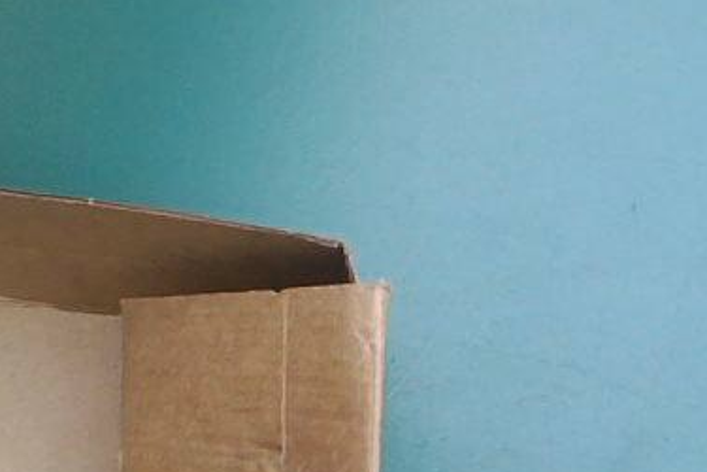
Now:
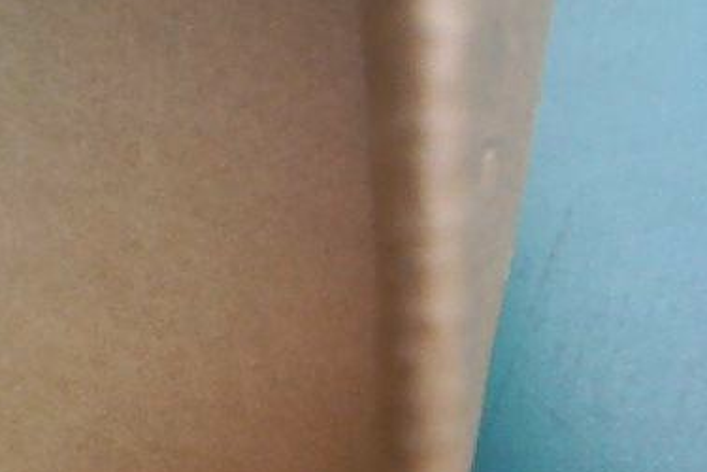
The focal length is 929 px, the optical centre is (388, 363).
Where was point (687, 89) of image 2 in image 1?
[273, 156]
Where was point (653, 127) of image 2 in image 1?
[244, 184]
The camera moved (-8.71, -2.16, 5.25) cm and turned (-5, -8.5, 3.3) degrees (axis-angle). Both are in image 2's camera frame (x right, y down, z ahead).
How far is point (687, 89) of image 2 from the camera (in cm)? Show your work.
Match in image 1: (273, 156)
Lens distortion: small
With the camera's turn undone = (273, 156) rotated by (5, 8.5, -3.3) degrees = (396, 74)
Disparity in x = 396 - 687 = -291 px
Pixels from centre = 396 - 388 = 8 px
Depth = (focal length · move right - pixels from centre · move ahead) / disparity = (929 · (-8.71) - 8 · 5.25) / (-291) = (-8091.59 - 42) / (-291) = -8133.59 / (-291) = 28.0 cm
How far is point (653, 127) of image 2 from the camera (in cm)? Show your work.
Match in image 1: (244, 184)
Lens distortion: small
With the camera's turn undone = (244, 184) rotated by (5, 8.5, -3.3) degrees = (369, 106)
Disparity in x = 369 - 653 = -284 px
Pixels from centre = 369 - 388 = -19 px
Depth = (focal length · move right - pixels from centre · move ahead) / disparity = (929 · (-8.71) - (-19) · 5.25) / (-284) = (-8091.59 - (-99.75)) / (-284) = -7991.84 / (-284) = 28.1 cm
